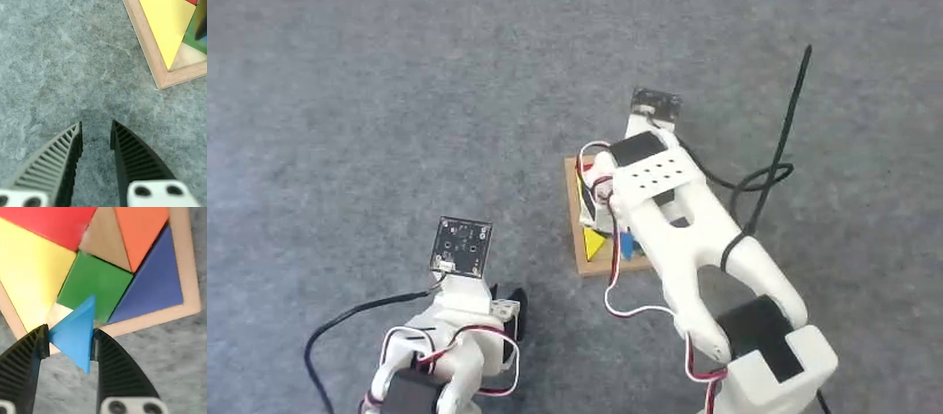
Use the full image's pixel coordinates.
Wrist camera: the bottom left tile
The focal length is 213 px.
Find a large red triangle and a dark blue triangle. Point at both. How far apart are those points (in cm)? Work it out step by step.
Large red triangle: at (45, 211), depth ~ 12.2 cm
Dark blue triangle: at (154, 283), depth ~ 13.5 cm
Difference in the image plane ~ 7.8 cm
Depth difference = 13.5 - 12.2 = 1.3 cm
Distance = sqrt(difference in the image plane**2 + depth difference**2) = sqrt(7.8**2 + 1.3**2) = 7.9 cm
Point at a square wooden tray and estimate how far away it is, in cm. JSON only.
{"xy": [189, 257], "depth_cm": 12.8}
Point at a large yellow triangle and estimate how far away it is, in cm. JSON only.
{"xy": [22, 277], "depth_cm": 13.9}
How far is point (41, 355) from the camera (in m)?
0.112
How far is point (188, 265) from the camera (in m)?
0.129
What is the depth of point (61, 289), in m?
0.139
